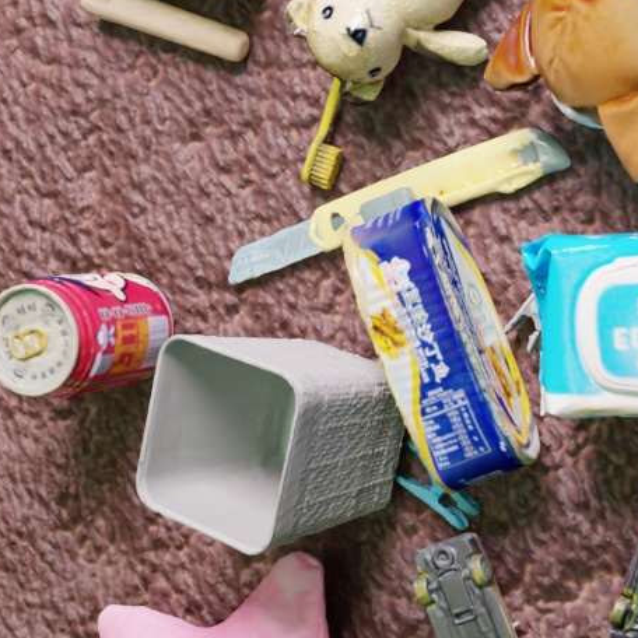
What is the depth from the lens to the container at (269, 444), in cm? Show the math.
Edge pixels: (142, 441), (403, 441)
Physical size parallel to the image plane ≈ 13.5 cm
Size in the image = 403 - 142 = 261 px
Focal length ≈ 1280 px
Depth = focal length × physical size / size in the image = 1280 × 13.5 / 261 = 66.2 cm
